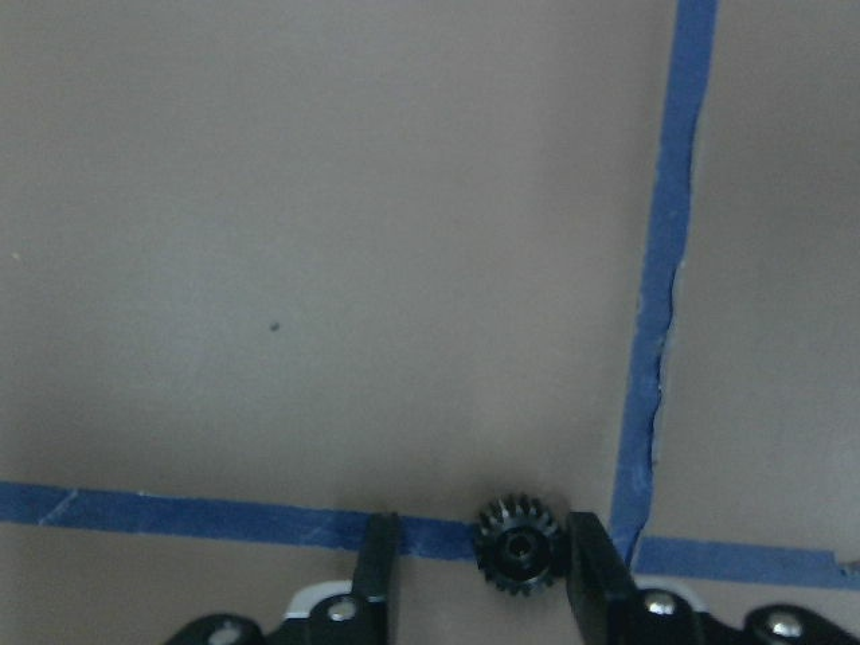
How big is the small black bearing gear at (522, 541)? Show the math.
Actual size: about 2.1 cm
Edge pixels: (481, 569), (555, 521)
Size in the image = sqrt((555 - 481)^2 + (569 - 521)^2) = 88 px
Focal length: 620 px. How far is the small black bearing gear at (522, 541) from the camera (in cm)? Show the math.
Distance = focal length * actual size / size in the image = 620 * 2.1 / 88 = 14.8 cm
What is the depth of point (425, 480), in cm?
15.4
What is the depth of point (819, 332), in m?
0.15
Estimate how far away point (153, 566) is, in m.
0.15
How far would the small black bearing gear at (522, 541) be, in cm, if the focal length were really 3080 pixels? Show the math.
Distance = focal length * actual size / size in the image = 3080 * 2.1 / 88 = 73.5 cm
